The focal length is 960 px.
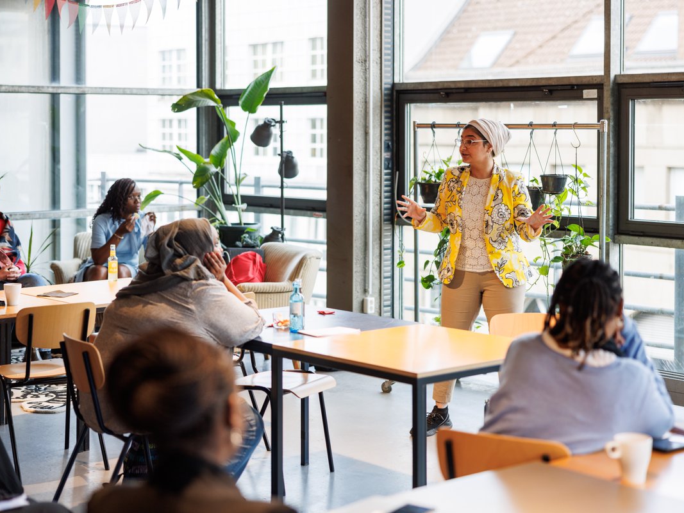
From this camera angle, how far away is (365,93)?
22.5ft

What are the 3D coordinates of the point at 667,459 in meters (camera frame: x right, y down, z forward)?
(0.84, 0.53, 2.50)

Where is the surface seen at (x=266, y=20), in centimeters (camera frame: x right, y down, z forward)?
(-64, -201, 815)

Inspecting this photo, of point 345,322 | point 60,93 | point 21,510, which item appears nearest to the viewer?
point 21,510

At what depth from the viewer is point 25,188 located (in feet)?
25.6

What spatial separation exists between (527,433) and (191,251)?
5.85ft

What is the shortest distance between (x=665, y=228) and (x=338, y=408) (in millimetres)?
2206

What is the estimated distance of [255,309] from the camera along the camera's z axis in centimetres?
413

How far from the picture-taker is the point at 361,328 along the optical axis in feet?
14.5

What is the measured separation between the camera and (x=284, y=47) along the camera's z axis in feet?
26.2

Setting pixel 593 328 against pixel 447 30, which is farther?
pixel 447 30

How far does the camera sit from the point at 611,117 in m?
5.75

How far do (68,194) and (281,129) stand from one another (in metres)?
2.03

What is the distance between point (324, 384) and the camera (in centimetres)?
446

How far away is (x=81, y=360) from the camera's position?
3775mm

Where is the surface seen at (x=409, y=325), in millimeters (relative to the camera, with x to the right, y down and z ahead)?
(316, 323, 4497)

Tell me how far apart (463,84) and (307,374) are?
9.08 ft

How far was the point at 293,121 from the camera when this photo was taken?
310 inches

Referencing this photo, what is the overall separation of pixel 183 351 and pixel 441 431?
3.43 ft

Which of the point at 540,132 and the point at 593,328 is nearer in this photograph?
the point at 593,328

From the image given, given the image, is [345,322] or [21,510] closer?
[21,510]

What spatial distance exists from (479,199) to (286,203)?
305cm

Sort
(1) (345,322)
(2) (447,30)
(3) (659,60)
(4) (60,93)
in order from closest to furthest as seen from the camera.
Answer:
(1) (345,322), (3) (659,60), (2) (447,30), (4) (60,93)
